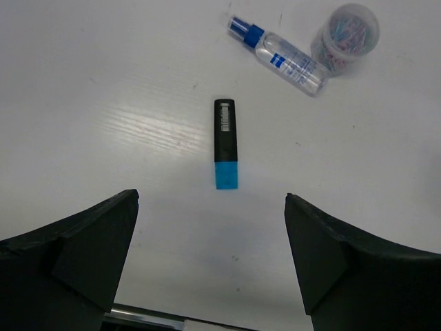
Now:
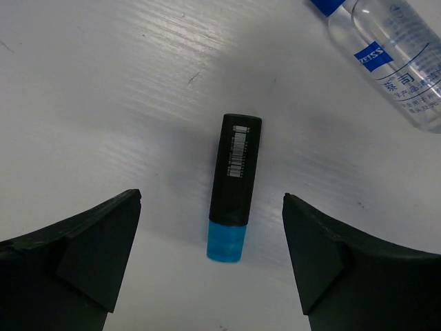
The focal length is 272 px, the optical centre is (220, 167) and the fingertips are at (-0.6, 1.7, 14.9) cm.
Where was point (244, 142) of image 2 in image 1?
[227, 111]
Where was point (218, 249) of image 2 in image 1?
[223, 181]
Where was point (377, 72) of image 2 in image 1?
[281, 66]
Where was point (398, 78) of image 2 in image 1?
[291, 67]
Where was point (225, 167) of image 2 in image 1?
[219, 127]
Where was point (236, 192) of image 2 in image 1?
[228, 139]
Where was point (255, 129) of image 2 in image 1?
[231, 104]
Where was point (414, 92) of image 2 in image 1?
[299, 72]
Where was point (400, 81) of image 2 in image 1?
[292, 68]
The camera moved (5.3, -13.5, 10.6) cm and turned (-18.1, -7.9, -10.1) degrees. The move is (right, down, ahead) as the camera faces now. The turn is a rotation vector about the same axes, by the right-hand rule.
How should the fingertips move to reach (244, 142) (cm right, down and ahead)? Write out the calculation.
In image 1: (227, 111)
Lens distortion: small
With the camera's turn undone = (227, 111) rotated by (18.1, 7.9, 10.1) degrees = (288, 16)
Parallax in y = 16 - 142 = -126 px
Pixels from centre = 16 - 167 = -151 px
Depth = (focal length * move down - pixels from centre * move ahead) / parallax = (272 * (-13.5) - (-151) * 10.6) / (-126) = (-3672 - (-1600.6)) / (-126) = -2071.4 / (-126) = 16.4 cm
Right of the camera = (x - centre x) * depth / focal length = (244 - 220) * 16.4 / 272 = 1.4 cm
Down from the camera = (y - centre y) * depth / focal length = (142 - 167) * 16.4 / 272 = -1.5 cm
From the fingertips = (right, down, depth) - fingertips = (1.4, -1.5, 16.4) - (-0.6, 1.7, 14.9) = (2.0, -3.2, 1.5) cm
Would closing now pinch that exact spot? no
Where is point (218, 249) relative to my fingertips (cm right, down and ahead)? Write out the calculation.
In image 1: (223, 181)
Lens distortion: small
With the camera's turn undone = (223, 181) rotated by (18.1, 7.9, 10.1) degrees = (267, 97)
Parallax in y = 97 - 249 = -152 px
Pixels from centre = 97 - 167 = -70 px
Depth = (focal length * move down - pixels from centre * move ahead) / parallax = (272 * (-13.5) - (-70) * 10.6) / (-152) = (-3672 - (-742)) / (-152) = -2930 / (-152) = 19.3 cm
Right of the camera = (x - centre x) * depth / focal length = (218 - 220) * 19.3 / 272 = -0.1 cm
Down from the camera = (y - centre y) * depth / focal length = (249 - 167) * 19.3 / 272 = 5.8 cm
From the fingertips = (right, down, depth) - fingertips = (-0.1, 5.8, 19.3) - (-0.6, 1.7, 14.9) = (0.5, 4.1, 4.4) cm
Would closing now pinch that exact spot? no
